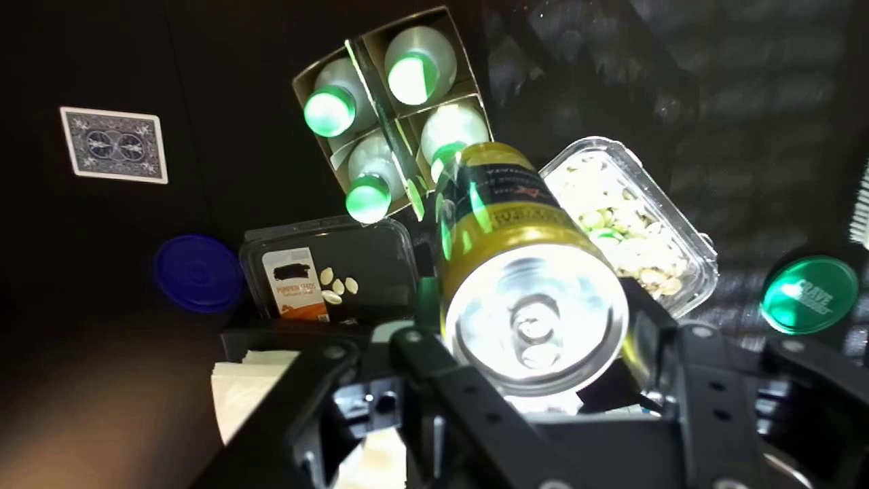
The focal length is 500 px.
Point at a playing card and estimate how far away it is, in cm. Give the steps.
Position in the image: (113, 138)
Opposite edges: (66, 140), (163, 149)
Size in the image = √((163 − 66)² + (149 − 140)²) = 97 px
True size ≈ 9.2 cm
Depth = focal length × true size / size in the image = 500 × 9.2 / 97 = 47.4 cm
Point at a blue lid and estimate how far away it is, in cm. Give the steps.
Position in the image: (197, 272)
Opposite edges: (154, 273), (240, 273)
Size in the image = 240 − 154 = 86 px
True size ≈ 9.1 cm
Depth = focal length × true size / size in the image = 500 × 9.1 / 86 = 52.9 cm
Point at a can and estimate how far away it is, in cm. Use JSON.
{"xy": [535, 303], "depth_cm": 14.4}
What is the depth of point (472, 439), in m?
0.08
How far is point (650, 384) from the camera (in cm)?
13.8
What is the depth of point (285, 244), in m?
0.50
